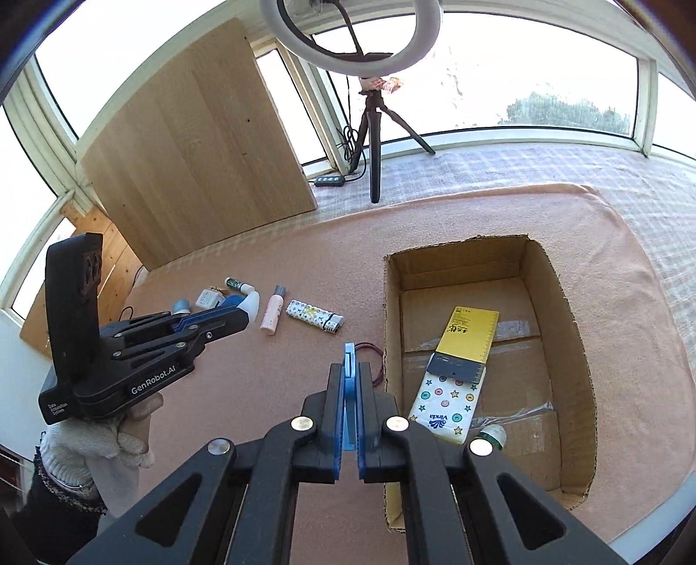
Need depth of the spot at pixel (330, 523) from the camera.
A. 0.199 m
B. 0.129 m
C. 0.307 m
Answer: A
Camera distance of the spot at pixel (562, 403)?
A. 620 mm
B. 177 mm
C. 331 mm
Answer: B
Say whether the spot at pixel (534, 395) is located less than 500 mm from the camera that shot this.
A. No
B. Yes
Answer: B
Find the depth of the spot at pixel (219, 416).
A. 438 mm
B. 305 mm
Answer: B
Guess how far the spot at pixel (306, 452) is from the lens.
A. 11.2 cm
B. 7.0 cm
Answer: B
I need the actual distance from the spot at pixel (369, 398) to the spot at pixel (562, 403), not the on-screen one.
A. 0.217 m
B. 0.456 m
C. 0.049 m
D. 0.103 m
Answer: A
